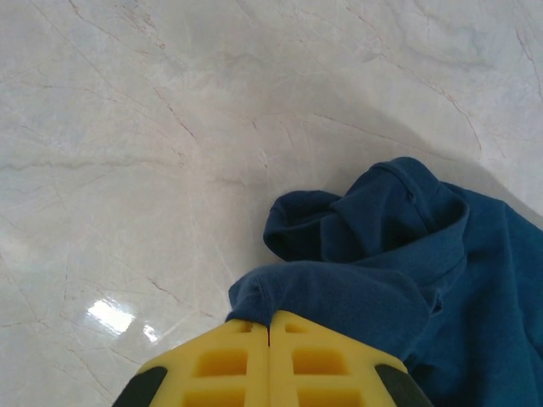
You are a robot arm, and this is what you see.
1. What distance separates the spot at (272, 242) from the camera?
19.6 cm.
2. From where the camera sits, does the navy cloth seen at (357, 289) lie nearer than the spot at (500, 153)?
Yes.
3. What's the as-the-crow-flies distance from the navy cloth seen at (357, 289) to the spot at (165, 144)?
15.3 cm.
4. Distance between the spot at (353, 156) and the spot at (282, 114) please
5.4 cm.
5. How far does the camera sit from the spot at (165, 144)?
21.4 cm.
